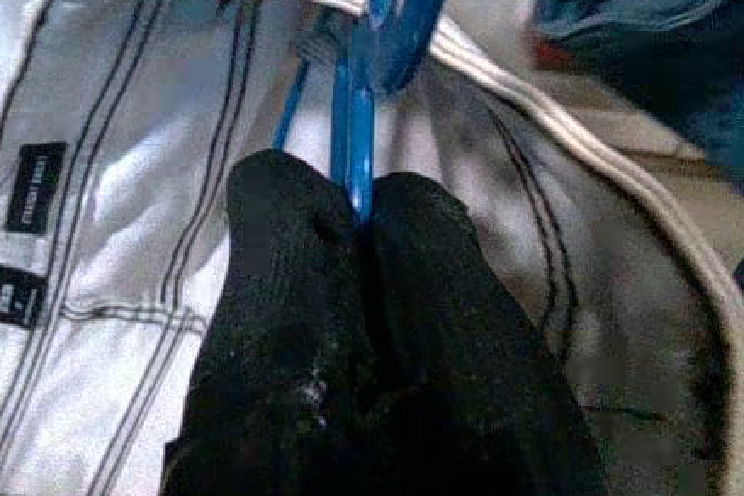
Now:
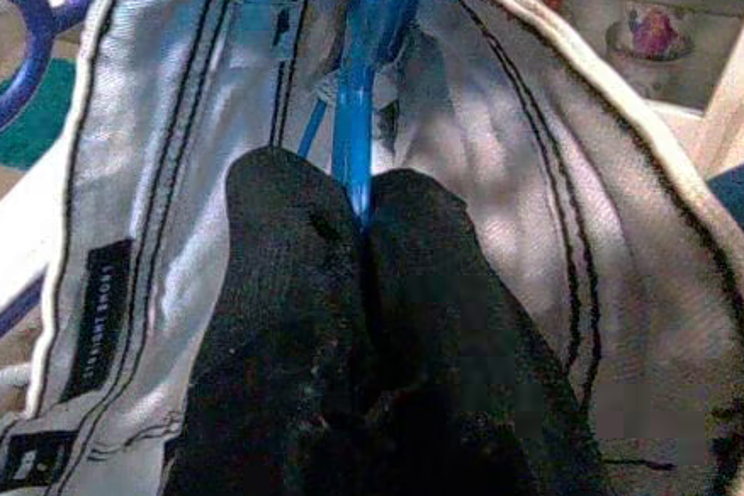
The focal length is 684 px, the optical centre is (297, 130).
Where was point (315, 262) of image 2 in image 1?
on the gripper
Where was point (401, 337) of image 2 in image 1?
on the gripper
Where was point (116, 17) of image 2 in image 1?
moved
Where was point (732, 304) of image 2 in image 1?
on the gripper
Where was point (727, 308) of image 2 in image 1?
on the gripper
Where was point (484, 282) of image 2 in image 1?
on the gripper
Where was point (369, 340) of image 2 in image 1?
on the gripper
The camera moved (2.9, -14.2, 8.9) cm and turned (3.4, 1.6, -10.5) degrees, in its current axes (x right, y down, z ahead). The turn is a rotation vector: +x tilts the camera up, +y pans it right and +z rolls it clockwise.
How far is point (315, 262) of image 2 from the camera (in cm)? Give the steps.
Match in image 1: it moves with the camera, so can't triangulate
Depth ≈ 6.9 cm
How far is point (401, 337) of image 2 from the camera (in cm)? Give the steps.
Match in image 1: it moves with the camera, so can't triangulate
Depth ≈ 6.5 cm
